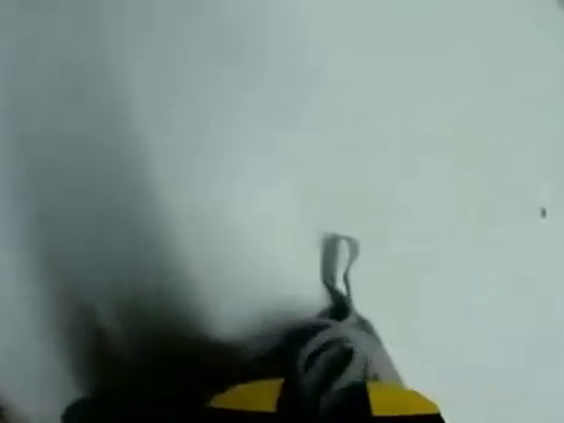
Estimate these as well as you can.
Which is farther out, point (x=90, y=215) or point (x=498, y=273)?
Answer:
point (x=498, y=273)
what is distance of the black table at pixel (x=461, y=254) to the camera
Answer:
I'd need a view that shows the black table, and this one doesn't.
How far off is point (x=61, y=193) from whoever took this picture?
Answer:
14.2 cm
Tell me the distance from the viewpoint to the table at pixel (x=267, y=93).
Answer:
17.6 cm
